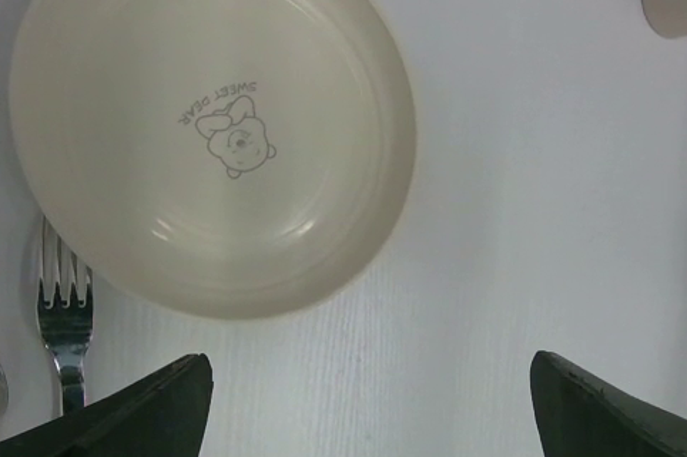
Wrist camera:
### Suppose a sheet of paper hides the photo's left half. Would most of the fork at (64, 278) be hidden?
yes

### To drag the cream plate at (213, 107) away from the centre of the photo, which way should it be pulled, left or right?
left

